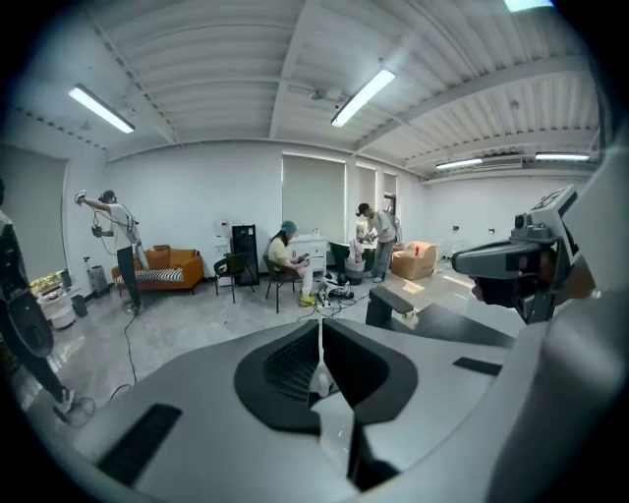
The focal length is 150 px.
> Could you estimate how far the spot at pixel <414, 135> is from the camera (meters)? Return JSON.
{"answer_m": 2.164}
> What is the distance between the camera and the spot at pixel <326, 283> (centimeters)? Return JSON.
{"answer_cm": 201.6}
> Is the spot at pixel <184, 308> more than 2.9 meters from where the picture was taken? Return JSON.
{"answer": false}
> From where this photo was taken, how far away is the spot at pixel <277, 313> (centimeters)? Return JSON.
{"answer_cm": 167.8}
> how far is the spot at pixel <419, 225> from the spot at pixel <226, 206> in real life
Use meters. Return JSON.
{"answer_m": 5.476}
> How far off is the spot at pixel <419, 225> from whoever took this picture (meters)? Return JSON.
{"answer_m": 4.396}
